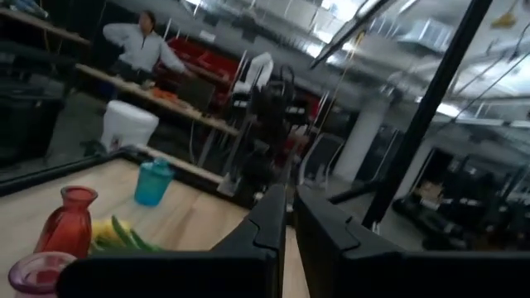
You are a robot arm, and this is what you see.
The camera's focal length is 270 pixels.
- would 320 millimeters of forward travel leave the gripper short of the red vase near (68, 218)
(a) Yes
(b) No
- b
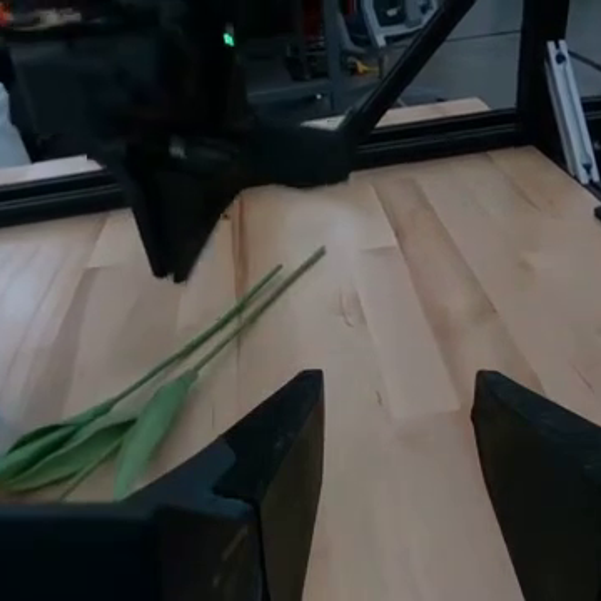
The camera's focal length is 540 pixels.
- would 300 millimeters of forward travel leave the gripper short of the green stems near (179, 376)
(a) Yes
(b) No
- b
